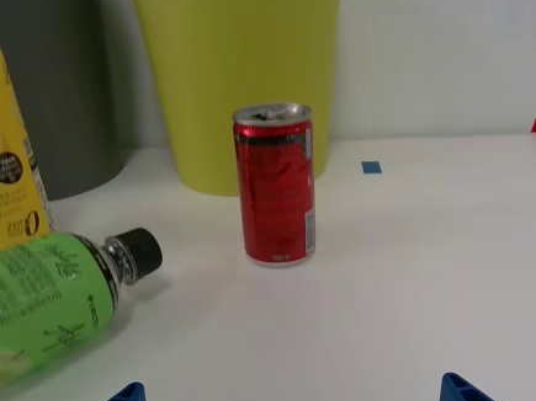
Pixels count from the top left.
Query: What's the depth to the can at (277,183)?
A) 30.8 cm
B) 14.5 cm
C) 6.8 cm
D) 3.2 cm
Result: A
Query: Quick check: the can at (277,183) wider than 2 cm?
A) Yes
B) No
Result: A
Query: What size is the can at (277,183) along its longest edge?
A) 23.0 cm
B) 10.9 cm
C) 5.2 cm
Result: B
